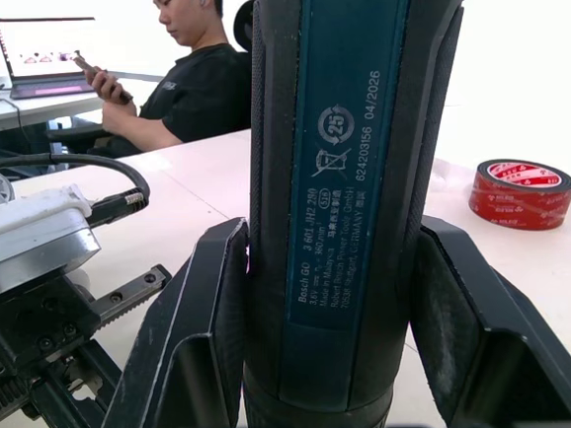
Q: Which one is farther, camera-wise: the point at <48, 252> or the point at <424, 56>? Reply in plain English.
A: Depth comparison of the point at <48, 252> and the point at <424, 56>: the farther is the point at <48, 252>.
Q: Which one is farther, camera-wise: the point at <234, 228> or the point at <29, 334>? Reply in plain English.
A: Depth comparison of the point at <234, 228> and the point at <29, 334>: the farther is the point at <29, 334>.
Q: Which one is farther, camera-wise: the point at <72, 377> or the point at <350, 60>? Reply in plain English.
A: Depth comparison of the point at <72, 377> and the point at <350, 60>: the farther is the point at <72, 377>.
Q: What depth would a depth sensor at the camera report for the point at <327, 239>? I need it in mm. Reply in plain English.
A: The point at <327, 239> has a depth from the camera of 68 millimetres.
